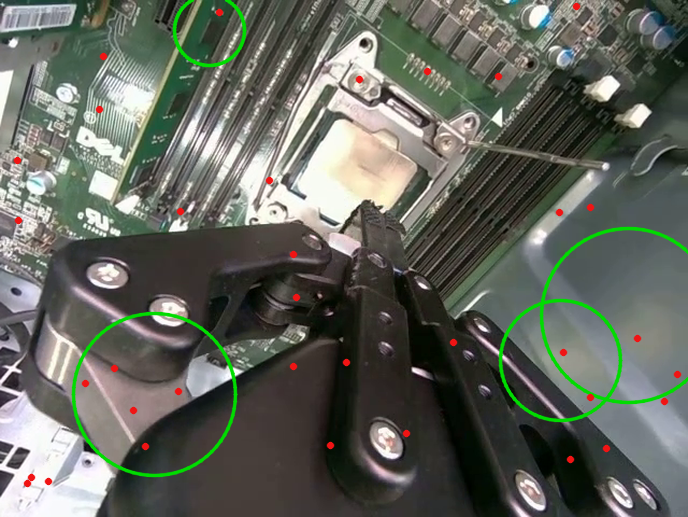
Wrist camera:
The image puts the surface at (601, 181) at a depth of eight inches.
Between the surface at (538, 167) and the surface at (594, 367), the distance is four inches.
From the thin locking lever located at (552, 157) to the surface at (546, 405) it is five inches.
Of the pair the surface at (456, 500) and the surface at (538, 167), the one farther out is the surface at (538, 167).
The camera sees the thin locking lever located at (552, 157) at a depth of eight inches.
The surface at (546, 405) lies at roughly four inches from the camera.
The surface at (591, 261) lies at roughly seven inches from the camera.
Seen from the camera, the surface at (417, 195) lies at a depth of eight inches.
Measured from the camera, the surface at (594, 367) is six inches away.
